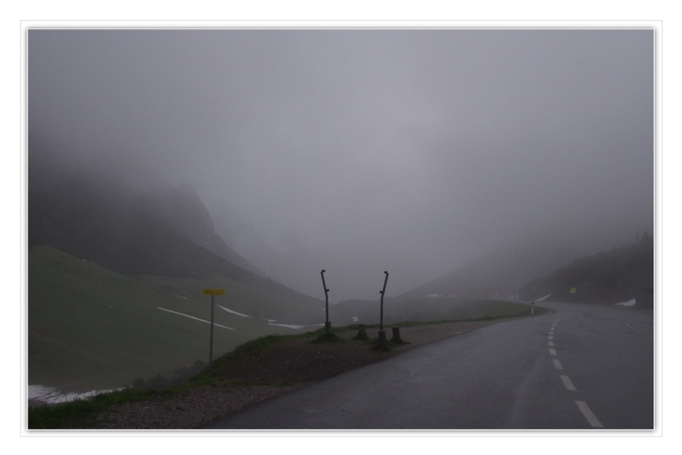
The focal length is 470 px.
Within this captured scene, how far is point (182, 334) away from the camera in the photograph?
5181 centimetres

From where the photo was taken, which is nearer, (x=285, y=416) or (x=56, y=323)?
(x=285, y=416)

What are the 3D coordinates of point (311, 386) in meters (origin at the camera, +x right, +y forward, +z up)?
(-0.58, 9.31, -3.13)

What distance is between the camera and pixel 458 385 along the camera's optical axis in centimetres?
880

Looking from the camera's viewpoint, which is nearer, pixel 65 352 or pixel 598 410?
pixel 598 410

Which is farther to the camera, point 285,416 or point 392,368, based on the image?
point 392,368

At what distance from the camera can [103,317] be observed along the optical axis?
5041cm

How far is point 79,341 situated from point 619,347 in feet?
138

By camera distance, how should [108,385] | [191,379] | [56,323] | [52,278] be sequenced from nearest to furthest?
[191,379]
[108,385]
[56,323]
[52,278]

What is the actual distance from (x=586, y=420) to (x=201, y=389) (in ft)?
22.8

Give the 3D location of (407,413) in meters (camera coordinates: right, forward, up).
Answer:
(0.95, 6.75, -2.65)

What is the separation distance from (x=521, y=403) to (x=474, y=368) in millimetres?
3545

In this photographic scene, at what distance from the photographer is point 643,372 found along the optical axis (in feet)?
34.9

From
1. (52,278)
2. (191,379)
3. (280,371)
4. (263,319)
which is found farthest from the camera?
(263,319)

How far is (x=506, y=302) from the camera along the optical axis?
3004 inches

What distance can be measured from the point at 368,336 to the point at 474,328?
9098 mm

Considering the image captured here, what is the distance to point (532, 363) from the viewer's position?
39.3 ft

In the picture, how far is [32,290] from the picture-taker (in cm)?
4844

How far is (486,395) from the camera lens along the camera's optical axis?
798 cm

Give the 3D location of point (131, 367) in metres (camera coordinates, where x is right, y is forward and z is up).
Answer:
(-16.54, 37.22, -11.07)

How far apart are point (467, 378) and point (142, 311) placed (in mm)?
54721

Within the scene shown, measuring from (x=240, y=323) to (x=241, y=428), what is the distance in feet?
208

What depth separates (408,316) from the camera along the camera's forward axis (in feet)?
207
